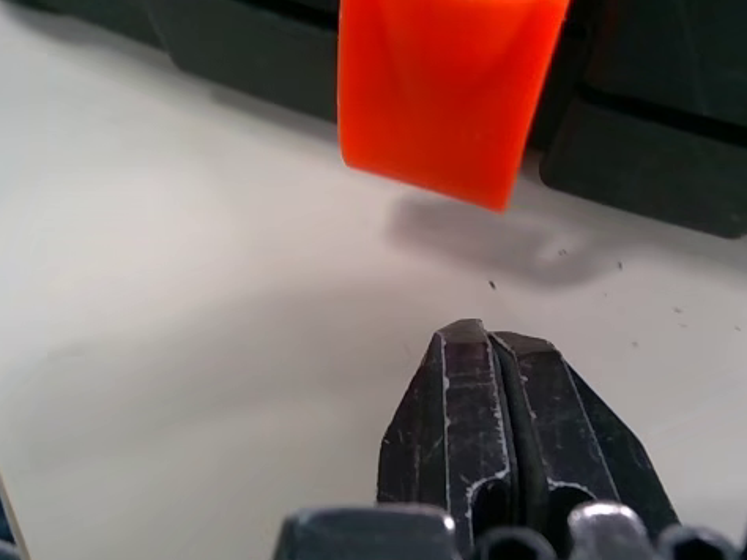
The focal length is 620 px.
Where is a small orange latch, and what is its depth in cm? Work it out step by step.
Location: (445, 46)
Edge pixels: (339, 74), (540, 86)
Span in the image = sqrt((540 - 339)**2 + (86 - 74)**2) = 201 px
Actual span ~ 2.7 cm
Distance from the camera = focal length * actual span / span in the image = 620 * 2.7 / 201 = 8.3 cm
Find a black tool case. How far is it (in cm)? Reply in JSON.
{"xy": [732, 93], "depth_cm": 9.2}
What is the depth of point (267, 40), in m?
0.113
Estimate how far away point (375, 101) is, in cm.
8.6
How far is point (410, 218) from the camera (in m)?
0.132
